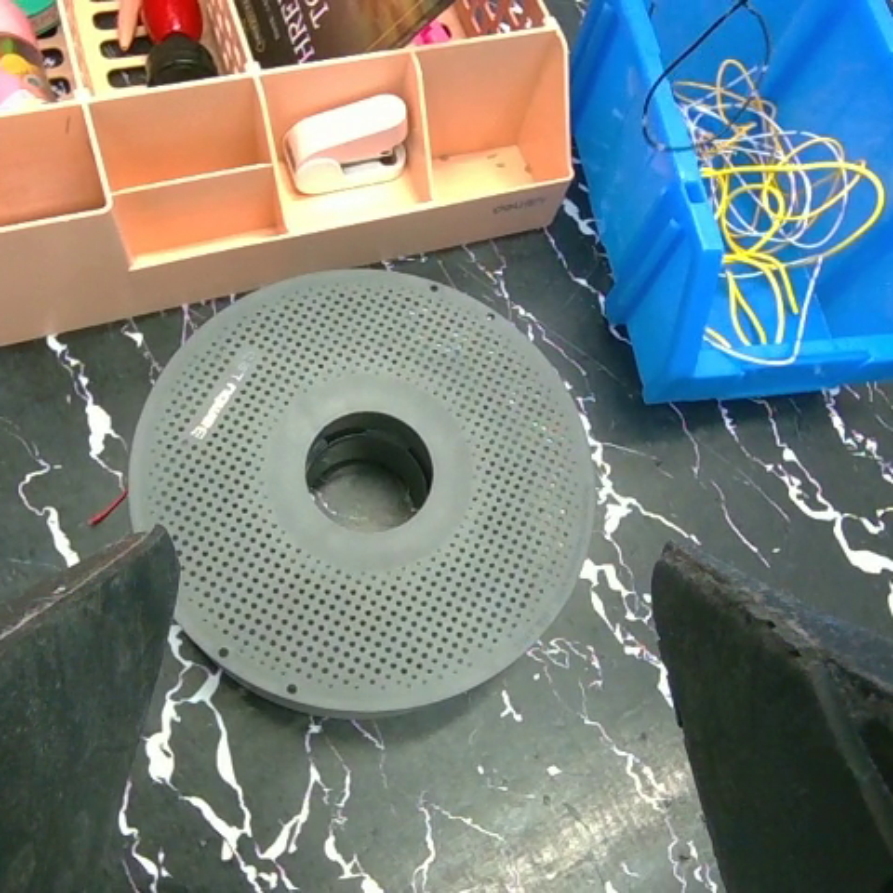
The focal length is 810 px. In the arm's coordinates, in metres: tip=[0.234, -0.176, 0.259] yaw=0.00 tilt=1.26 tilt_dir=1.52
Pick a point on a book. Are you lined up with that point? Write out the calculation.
Book: pixel (317, 36)
Going straight down, the gripper lands at: (347, 670)
Offset right in the picture ~ -0.027 m
Offset up in the picture ~ 0.329 m
Picture right, in the arm's axes = (cos(yaw), sin(yaw)) = (cos(0.00), sin(0.00)) = (1.000, 0.000)
Picture up, in the arm's axes = (-sin(yaw), cos(yaw)) = (0.000, 1.000)
Move = offset right * picture right + offset up * picture up = -0.027 * (1.000, 0.000) + 0.329 * (0.000, 1.000) = (-0.027, 0.329) m
New position = tip + move = (0.234, -0.176) + (-0.027, 0.329) = (0.207, 0.153) m
Distance to move = sqrt((-0.027)**2 + 0.329**2) = 0.330 m
Lined up (within 0.02 m)? 0.330 >= 0.02, so no
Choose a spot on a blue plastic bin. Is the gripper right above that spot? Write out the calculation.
Blue plastic bin: pixel (843, 84)
Going straight down, the gripper lands at: (347, 670)
Offset right in the picture ~ 0.267 m
Offset up in the picture ~ 0.322 m
Picture right, in the arm's axes = (cos(yaw), sin(yaw)) = (cos(0.00), sin(0.00)) = (1.000, 0.000)
Picture up, in the arm's axes = (-sin(yaw), cos(yaw)) = (0.000, 1.000)
Move = offset right * picture right + offset up * picture up = 0.267 * (1.000, 0.000) + 0.322 * (0.000, 1.000) = (0.267, 0.322) m
New position = tip + move = (0.234, -0.176) + (0.267, 0.322) = (0.501, 0.146) m
Distance to move = sqrt(0.267**2 + 0.322**2) = 0.418 m
Lined up (within 0.02 m)? 0.418 >= 0.02, so no
